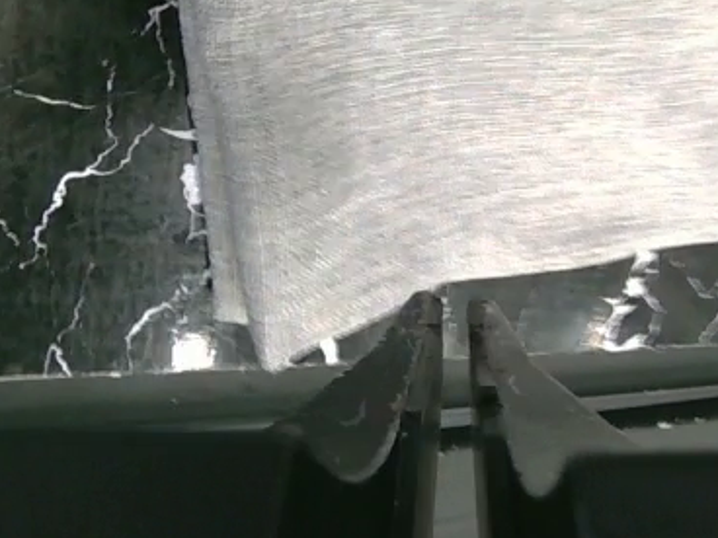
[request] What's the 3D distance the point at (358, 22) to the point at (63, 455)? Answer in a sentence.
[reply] A string stretched from the point at (358, 22) to the point at (63, 455) would measure 16.5 cm.
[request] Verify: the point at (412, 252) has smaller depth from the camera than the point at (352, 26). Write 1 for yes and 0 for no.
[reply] 0
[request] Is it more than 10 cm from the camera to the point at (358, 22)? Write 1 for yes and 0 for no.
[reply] 1
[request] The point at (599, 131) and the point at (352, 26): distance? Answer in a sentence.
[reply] In the real scene, the point at (599, 131) and the point at (352, 26) are separated by 8.5 cm, point to point.
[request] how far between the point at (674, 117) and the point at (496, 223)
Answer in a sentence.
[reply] The point at (674, 117) and the point at (496, 223) are 6.6 cm apart.
